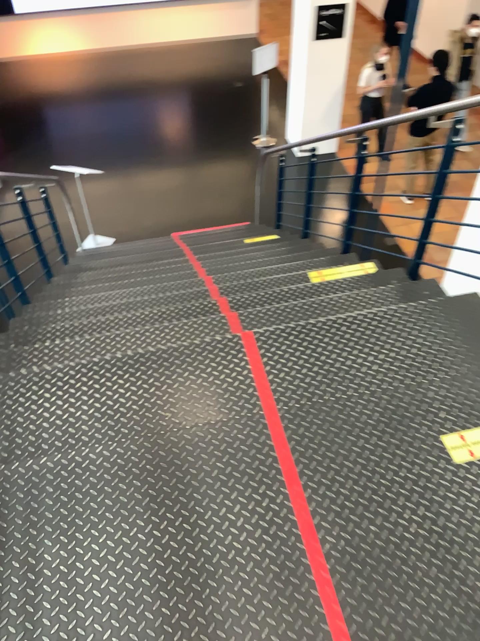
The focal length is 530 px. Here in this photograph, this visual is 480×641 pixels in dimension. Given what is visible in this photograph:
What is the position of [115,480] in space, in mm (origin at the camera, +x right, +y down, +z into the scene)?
(-394, 531, 1699)

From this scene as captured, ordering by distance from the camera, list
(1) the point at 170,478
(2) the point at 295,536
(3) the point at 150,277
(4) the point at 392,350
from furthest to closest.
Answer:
(3) the point at 150,277 → (4) the point at 392,350 → (1) the point at 170,478 → (2) the point at 295,536

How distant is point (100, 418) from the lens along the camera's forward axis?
1.87 metres

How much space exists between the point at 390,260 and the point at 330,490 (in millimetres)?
1909

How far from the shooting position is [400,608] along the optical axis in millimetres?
1436

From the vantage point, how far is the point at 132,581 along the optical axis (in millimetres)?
1479

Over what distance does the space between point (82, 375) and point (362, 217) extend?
2.17 meters

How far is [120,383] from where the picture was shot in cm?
200

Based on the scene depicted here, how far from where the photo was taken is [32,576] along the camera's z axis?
4.92ft

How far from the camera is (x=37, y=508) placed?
1636mm

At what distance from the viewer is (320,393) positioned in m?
1.93

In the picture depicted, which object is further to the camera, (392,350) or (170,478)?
(392,350)

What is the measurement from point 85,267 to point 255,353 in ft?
9.64

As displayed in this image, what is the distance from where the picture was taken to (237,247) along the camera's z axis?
4.55 metres

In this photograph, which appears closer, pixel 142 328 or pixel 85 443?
pixel 85 443

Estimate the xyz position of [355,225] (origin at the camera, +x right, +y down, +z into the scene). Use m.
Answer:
(0.78, -0.59, 3.58)

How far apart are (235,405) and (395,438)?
56 centimetres

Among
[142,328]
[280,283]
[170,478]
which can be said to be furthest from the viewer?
[280,283]

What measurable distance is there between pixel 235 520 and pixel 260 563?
0.14 m

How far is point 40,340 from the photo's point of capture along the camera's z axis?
2535mm

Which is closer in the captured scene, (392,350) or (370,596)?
(370,596)

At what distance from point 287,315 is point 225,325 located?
0.94 ft

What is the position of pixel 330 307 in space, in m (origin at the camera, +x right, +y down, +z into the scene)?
(0.41, -0.03, 2.43)
